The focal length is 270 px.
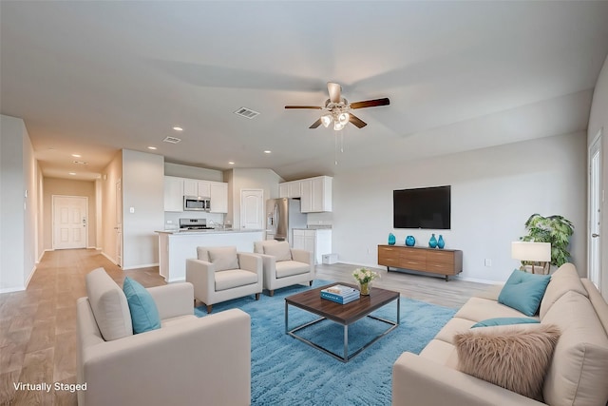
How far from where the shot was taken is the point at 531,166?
14.3 ft

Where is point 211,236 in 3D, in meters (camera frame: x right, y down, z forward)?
(-1.80, 0.64, 5.19)

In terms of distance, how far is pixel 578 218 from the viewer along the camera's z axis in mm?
3941

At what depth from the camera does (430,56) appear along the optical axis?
246cm

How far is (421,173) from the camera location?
562 cm

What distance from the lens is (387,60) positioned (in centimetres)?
252

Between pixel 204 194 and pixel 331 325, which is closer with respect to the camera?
pixel 331 325

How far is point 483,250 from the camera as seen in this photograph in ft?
15.8

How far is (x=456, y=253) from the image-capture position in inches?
191

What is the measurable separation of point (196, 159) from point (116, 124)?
8.52 ft

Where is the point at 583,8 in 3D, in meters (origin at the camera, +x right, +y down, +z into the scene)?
(1.96, -1.36, 1.88)

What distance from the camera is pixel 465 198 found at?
5043mm

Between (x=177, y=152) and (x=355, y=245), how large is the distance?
15.7 ft

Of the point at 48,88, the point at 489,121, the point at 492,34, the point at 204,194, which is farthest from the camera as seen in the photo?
the point at 204,194

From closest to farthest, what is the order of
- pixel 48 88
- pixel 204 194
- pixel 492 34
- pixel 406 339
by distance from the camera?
pixel 492 34 → pixel 406 339 → pixel 48 88 → pixel 204 194

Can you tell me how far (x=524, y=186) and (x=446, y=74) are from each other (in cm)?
290

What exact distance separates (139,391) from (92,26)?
2.57 metres

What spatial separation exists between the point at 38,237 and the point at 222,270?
6.82m

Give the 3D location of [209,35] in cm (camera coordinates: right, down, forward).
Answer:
(-77, -136, 218)

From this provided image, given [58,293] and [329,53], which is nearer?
[329,53]

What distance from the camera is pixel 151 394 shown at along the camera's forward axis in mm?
1250

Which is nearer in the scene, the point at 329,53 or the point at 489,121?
the point at 329,53

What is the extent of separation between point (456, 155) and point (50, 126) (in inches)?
282
